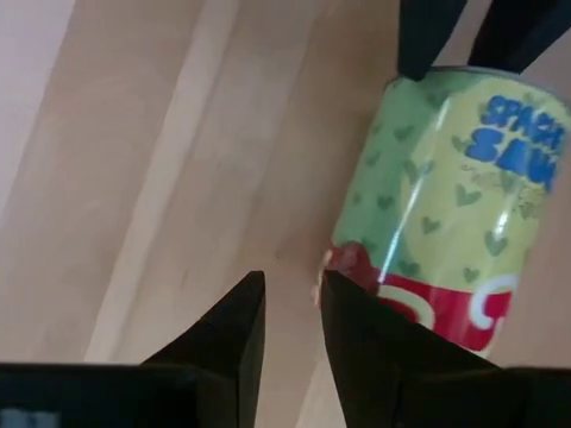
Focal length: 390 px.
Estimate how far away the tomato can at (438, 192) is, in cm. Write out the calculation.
Actual size ≈ 5.8 cm
Edges: (360, 163), (537, 229)
Size in the image = √((537 - 360)² + (229 - 163)²) = 189 px
Depth = focal length × actual size / size in the image = 390 × 5.8 / 189 = 12.0 cm
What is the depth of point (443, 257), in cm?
11.2
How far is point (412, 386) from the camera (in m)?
0.055
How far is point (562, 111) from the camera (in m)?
0.114
